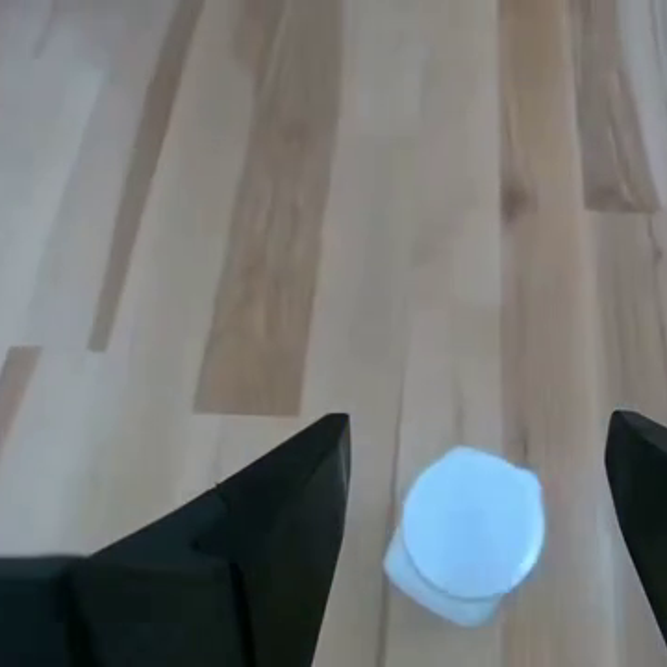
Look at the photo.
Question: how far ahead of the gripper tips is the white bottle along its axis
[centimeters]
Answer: about 3.7 cm

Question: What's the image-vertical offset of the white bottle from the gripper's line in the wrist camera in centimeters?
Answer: down by 5.1 cm

